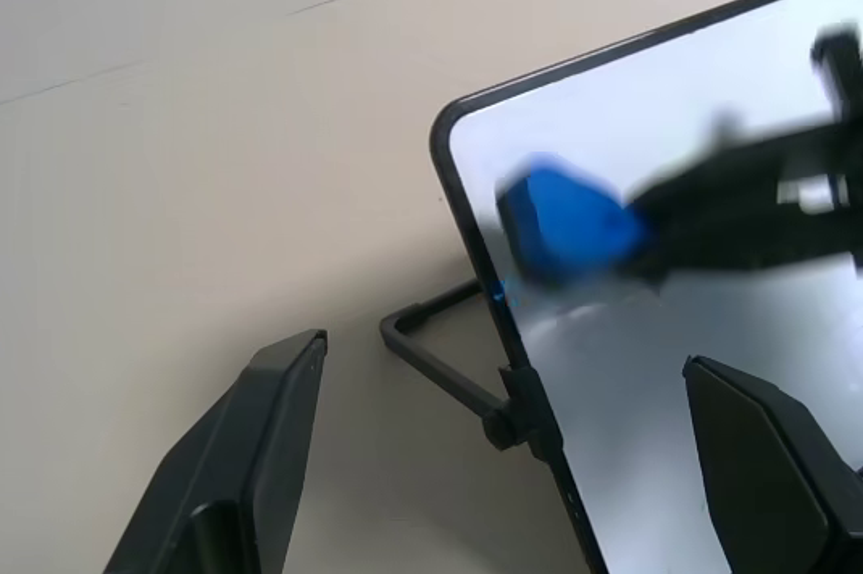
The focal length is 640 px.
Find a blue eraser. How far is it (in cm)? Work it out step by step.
Position in the image: (570, 231)
Edges: (523, 176), (601, 271)
Size in the image = sqrt((601 - 523)^2 + (271 - 176)^2) = 123 px
Real size: about 3.8 cm
Depth = focal length * real size / size in the image = 640 * 3.8 / 123 = 19.8 cm
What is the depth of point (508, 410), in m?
0.206
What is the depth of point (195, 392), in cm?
28.9
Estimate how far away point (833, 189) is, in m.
0.192
